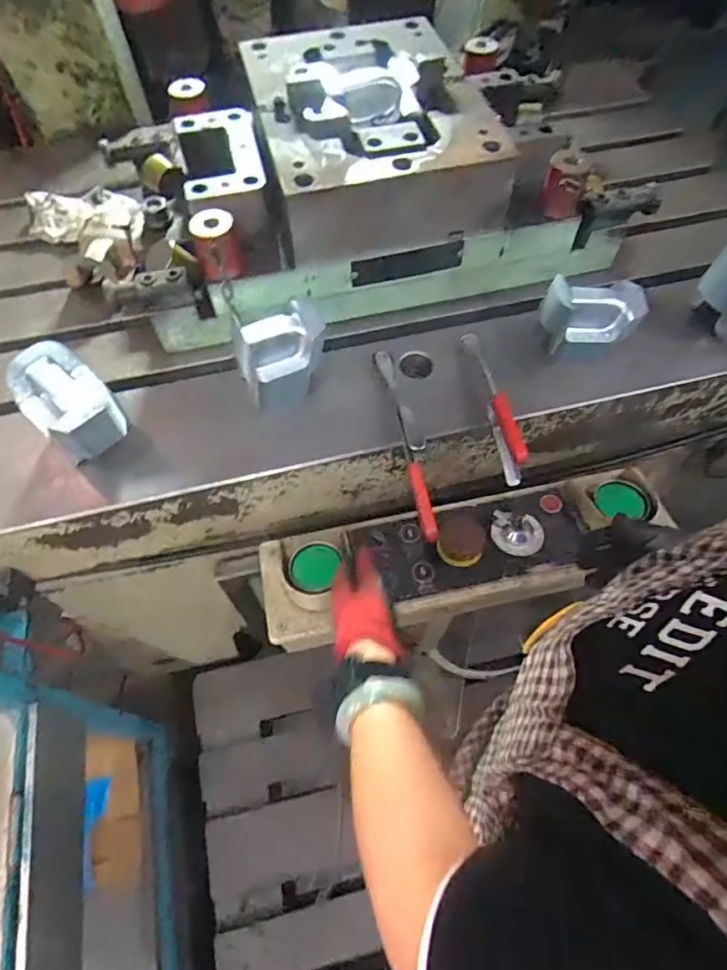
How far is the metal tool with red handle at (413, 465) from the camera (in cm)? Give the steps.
Opposite edges: (380, 350), (436, 544)
Real size ≈ 24.4 cm
Size in the image = √((436 − 380)² + (544 − 350)²) = 202 px
Focal length ≈ 540 px
Distance from the camera = focal length × real size / size in the image = 540 × 24.4 / 202 = 65.2 cm
